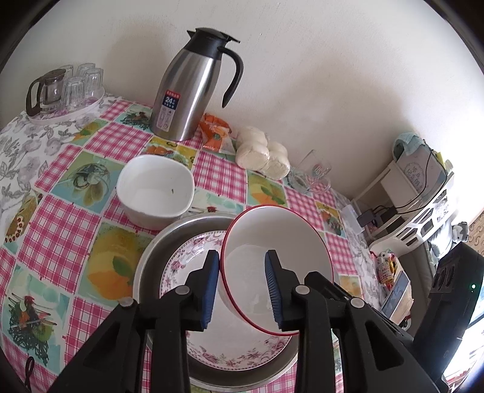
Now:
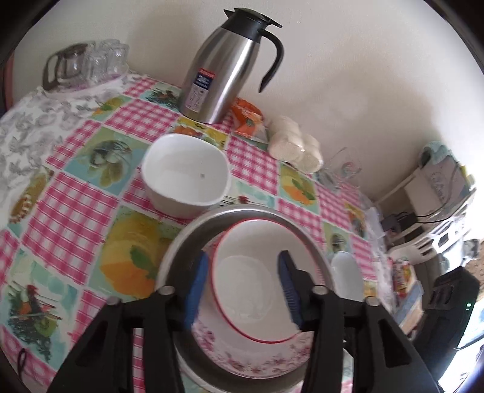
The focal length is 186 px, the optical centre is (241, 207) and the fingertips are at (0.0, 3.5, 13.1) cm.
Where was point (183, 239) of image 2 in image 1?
[153, 248]
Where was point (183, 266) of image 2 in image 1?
[155, 270]
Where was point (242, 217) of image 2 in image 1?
[206, 224]
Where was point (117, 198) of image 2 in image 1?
[99, 215]
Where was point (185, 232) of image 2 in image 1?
[155, 241]
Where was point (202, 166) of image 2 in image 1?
[170, 182]
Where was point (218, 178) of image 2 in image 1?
[185, 192]
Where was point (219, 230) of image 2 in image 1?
[186, 238]
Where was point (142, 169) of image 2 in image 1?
[117, 188]
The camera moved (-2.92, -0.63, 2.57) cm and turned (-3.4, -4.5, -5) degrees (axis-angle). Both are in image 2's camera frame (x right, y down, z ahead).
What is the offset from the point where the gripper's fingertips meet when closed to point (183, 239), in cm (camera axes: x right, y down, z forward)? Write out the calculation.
Match in image 1: (153, 248)
Lens distortion: too large to triangulate
Estimated depth ≈ 17.0 cm
Right of the camera ≈ -5.6 cm
Down from the camera ≈ 3.0 cm
From the fingertips = (right, down, depth) - fingertips = (-5.6, 3.0, 17.0) - (0.0, 3.5, 13.1) = (-5.6, -0.5, 3.9) cm
Between the fingers? no
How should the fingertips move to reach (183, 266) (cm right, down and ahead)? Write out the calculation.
Match in image 1: (155, 270)
Lens distortion: too large to triangulate
Estimated depth ≈ 16.1 cm
Right of the camera ≈ -5.4 cm
Down from the camera ≈ 5.5 cm
From the fingertips = (right, down, depth) - fingertips = (-5.4, 5.5, 16.1) - (0.0, 3.5, 13.1) = (-5.4, 2.0, 3.0) cm
Between the fingers? no
